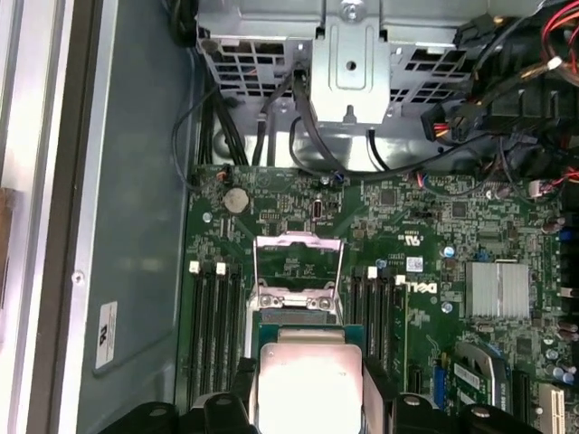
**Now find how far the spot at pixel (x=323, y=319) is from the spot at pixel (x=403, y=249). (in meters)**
0.09 metres

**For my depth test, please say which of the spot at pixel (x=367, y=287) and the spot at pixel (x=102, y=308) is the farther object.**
the spot at pixel (x=367, y=287)

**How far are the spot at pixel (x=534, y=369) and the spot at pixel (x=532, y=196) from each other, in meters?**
0.14 metres

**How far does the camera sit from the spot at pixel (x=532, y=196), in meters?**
0.29 metres

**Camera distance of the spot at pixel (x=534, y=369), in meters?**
0.28 metres

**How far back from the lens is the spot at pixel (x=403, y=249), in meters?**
0.29 metres

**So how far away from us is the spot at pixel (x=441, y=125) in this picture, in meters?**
0.26 metres

